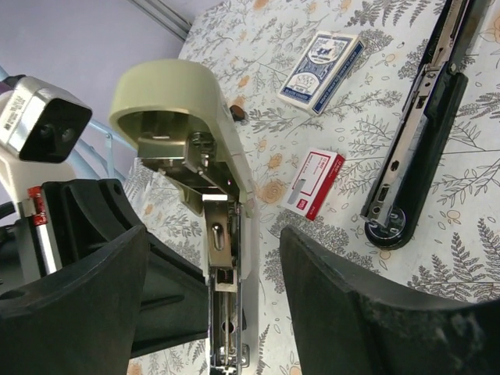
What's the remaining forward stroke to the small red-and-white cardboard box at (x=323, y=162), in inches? 5.9 inches
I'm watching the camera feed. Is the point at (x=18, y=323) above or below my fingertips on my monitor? below
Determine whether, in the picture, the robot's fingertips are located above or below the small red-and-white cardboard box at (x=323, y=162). below
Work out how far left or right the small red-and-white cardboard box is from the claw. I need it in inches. 4.1 inches right
